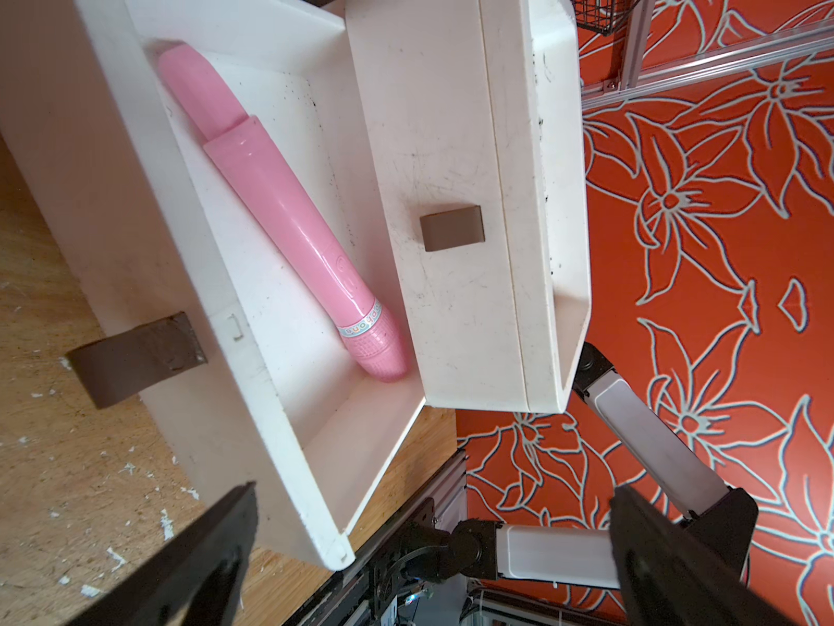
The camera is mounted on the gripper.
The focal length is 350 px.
Prompt: I'm about to grab the pink microphone. How wide is it? Give it in mm.
Response: 33 mm

Prompt: Depth reading at the pink microphone? Give it in mm.
Response: 205 mm

